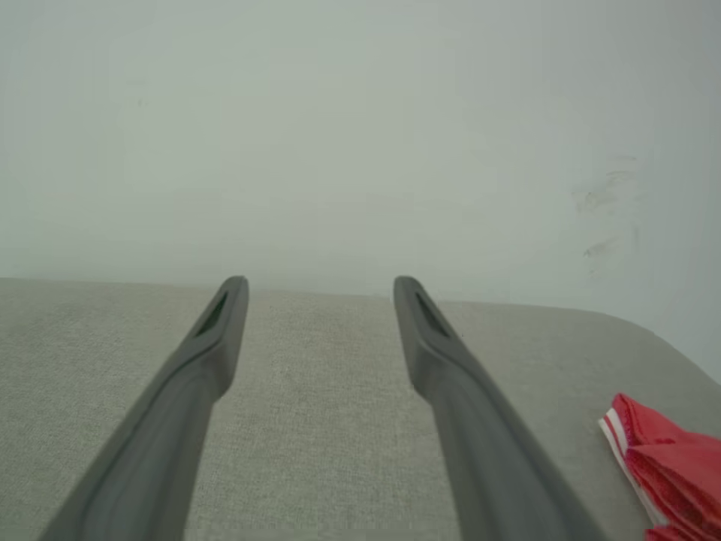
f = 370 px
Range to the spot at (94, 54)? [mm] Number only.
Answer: 535
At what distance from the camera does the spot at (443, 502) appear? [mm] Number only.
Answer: 232
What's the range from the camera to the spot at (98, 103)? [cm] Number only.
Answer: 56.4
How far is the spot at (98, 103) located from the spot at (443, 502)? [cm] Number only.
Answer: 73.2
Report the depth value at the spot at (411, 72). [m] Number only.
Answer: 0.536
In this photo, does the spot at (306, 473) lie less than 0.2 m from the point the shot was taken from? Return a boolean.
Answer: false
